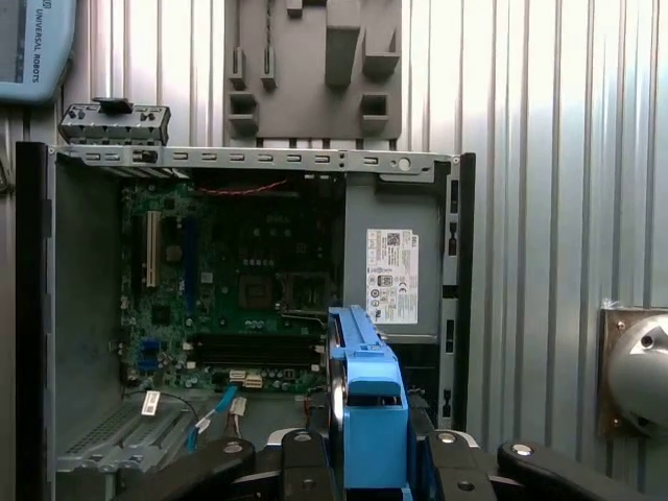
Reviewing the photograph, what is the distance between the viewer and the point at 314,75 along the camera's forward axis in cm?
48.2

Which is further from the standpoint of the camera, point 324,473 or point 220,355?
point 220,355

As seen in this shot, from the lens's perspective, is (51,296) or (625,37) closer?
(51,296)

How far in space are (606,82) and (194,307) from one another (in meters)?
0.561

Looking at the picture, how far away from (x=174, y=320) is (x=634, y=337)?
0.540 metres

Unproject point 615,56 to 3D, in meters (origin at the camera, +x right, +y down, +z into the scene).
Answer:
(0.341, -0.241, 0.495)

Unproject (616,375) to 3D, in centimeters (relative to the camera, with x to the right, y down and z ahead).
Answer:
(33.5, 14.2, 48.4)

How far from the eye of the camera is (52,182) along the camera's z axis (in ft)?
1.057

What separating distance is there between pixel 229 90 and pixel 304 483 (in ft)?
1.539

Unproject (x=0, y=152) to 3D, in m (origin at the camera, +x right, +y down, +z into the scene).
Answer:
(-0.389, -0.120, 0.476)

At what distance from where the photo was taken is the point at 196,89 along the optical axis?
1.598ft

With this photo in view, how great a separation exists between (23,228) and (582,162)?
58.0 centimetres

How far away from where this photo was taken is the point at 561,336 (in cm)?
50.2

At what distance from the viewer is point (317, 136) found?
0.486 metres

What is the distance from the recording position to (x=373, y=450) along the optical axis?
5.15 inches

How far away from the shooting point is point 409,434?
5.12 inches

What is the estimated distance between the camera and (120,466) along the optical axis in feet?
1.118

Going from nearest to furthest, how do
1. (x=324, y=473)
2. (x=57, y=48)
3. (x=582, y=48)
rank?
(x=324, y=473), (x=57, y=48), (x=582, y=48)

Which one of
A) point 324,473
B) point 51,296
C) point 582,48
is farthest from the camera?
point 582,48

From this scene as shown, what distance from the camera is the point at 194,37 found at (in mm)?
485

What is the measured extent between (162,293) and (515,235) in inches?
16.68

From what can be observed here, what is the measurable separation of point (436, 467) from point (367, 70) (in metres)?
0.461

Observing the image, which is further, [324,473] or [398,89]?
[398,89]
